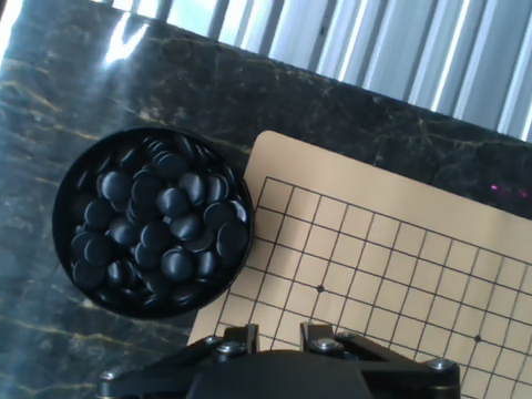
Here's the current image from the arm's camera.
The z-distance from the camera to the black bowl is 0.337 meters.
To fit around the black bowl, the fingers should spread 0.128 meters.
